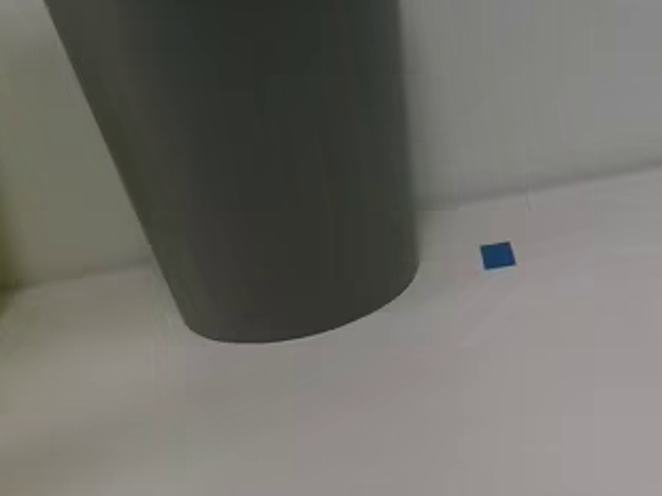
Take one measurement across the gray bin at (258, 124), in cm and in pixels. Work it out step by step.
Actual size ≈ 17.1 cm
Edges: (113, 160), (403, 55)
Size in the image = √((403 − 113)² + (160 − 55)²) = 308 px
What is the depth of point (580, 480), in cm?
32.1
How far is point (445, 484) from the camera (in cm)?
33.8
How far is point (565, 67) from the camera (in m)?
0.569
